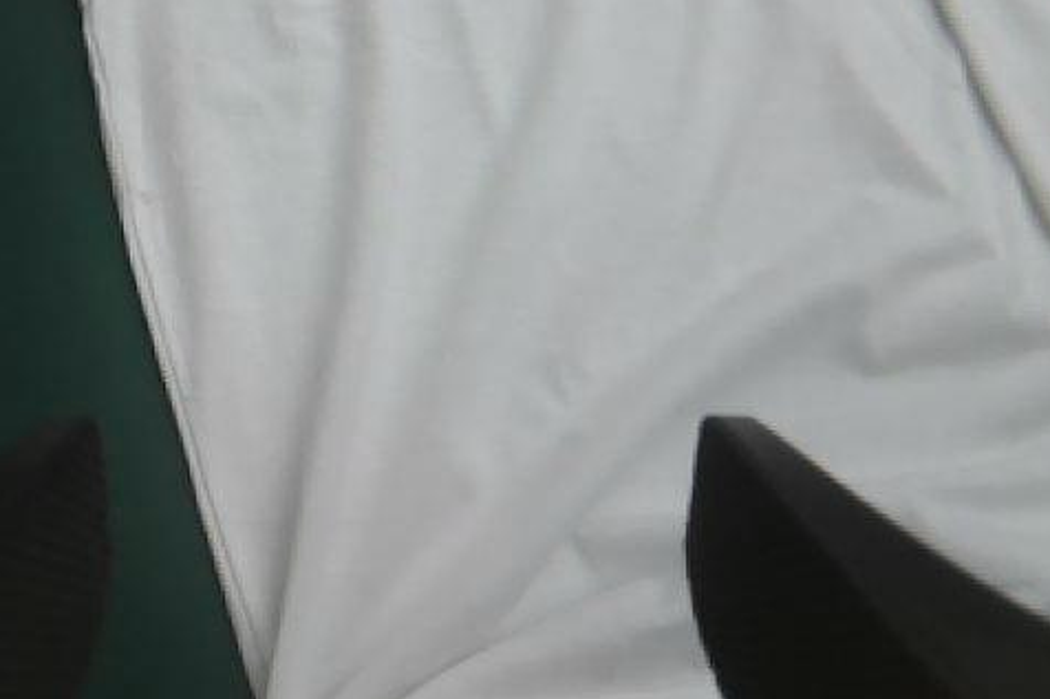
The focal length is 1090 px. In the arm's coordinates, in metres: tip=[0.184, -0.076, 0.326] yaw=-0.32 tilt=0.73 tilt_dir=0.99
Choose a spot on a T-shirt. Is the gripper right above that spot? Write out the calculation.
T-shirt: pixel (583, 214)
Spot straight below the gripper: (238, 557)
Error right in the picture: about 0.126 m
Error up in the picture: about 0.119 m
Picture right, in the arm's axes = (cos(yaw), sin(yaw)) = (cos(-0.32), sin(-0.32)) = (0.949, -0.315)
Picture up, in the arm's axes = (-sin(yaw), cos(yaw)) = (0.315, 0.949)
Move = error right * picture right + error up * picture up = 0.126 * (0.949, -0.315) + 0.119 * (0.315, 0.949) = (0.157, 0.073) m
Target = tip + move = (0.184, -0.076) + (0.157, 0.073) = (0.341, -0.003) m
Length of the move = sqrt(0.157^2 + 0.073^2) = 0.173 m
Lined up (within 0.02 m)? 0.173 >= 0.02, so no
